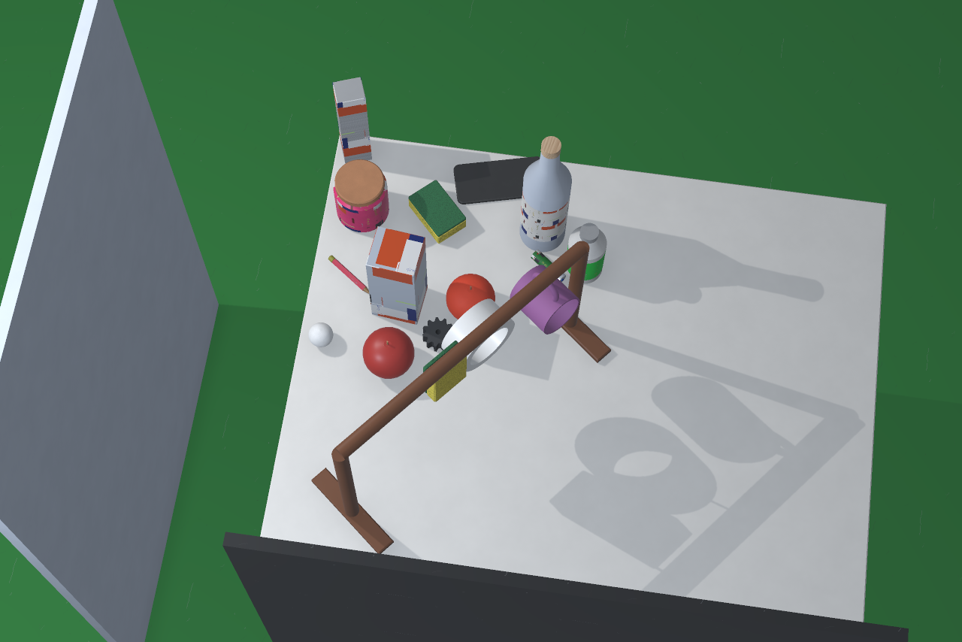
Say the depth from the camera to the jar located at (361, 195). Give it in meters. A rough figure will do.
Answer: 2.7m
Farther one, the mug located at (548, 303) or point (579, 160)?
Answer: Point (579, 160)
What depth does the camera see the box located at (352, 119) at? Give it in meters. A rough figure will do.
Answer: 2.7m
